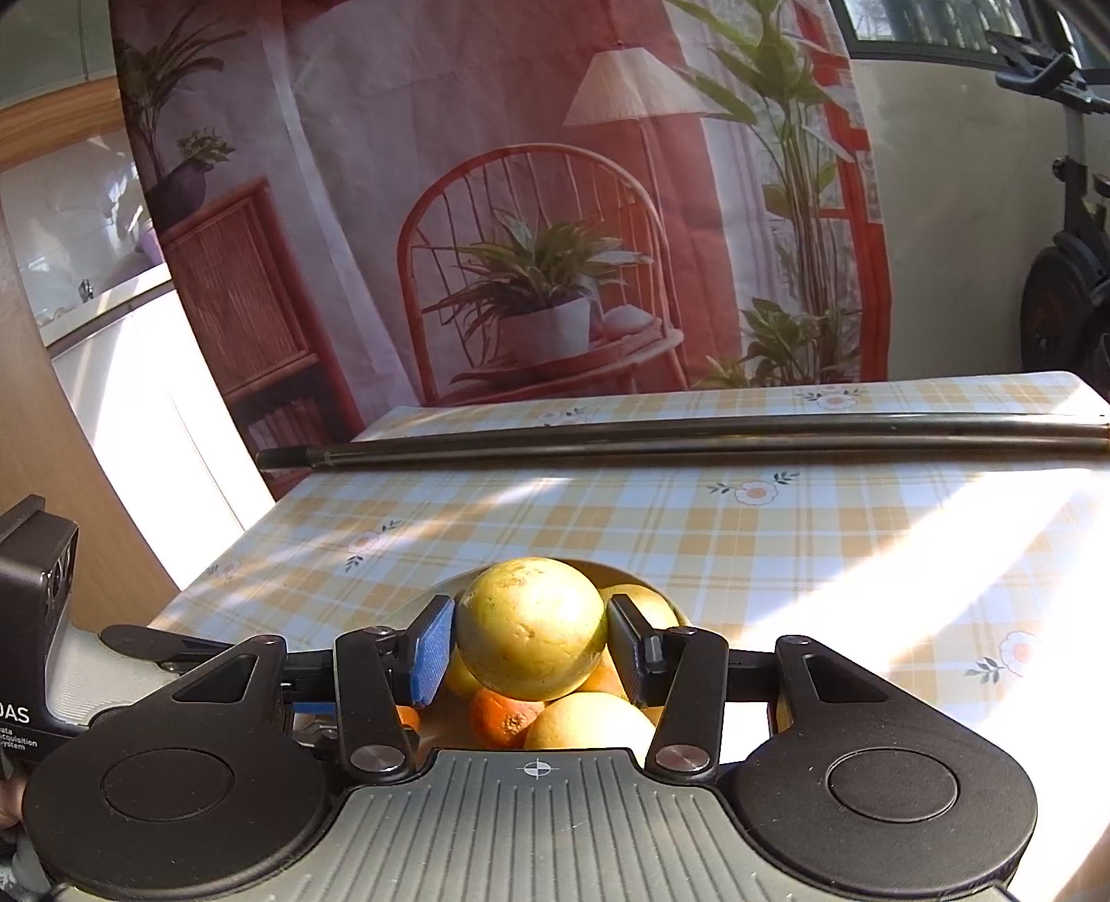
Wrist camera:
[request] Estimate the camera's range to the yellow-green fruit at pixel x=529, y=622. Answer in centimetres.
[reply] Around 12.4 cm
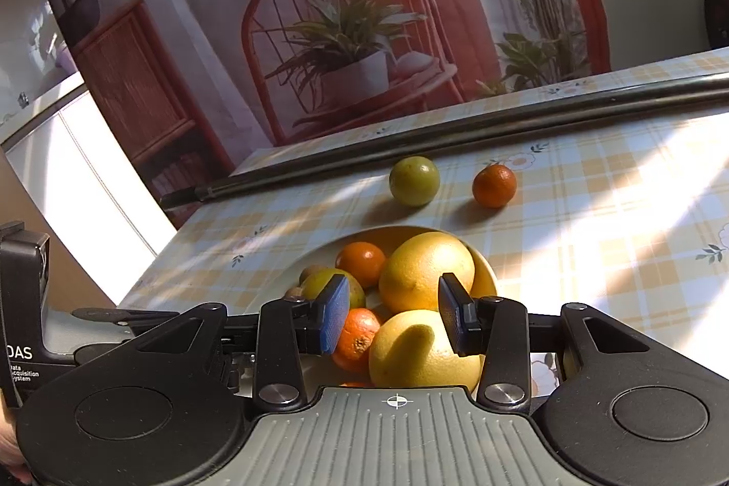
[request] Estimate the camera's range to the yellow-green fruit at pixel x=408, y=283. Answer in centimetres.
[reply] Around 20.9 cm
